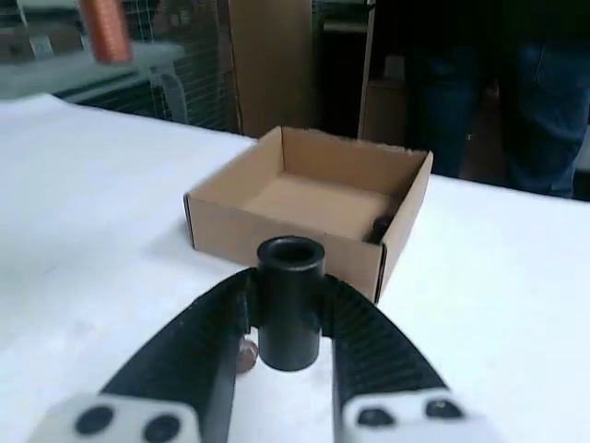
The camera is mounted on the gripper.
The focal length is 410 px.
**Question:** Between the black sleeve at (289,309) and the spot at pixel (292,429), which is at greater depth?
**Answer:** spot at pixel (292,429)

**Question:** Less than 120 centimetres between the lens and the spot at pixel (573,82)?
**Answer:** yes

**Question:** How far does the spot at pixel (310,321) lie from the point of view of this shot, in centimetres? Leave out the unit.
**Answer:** 12.9

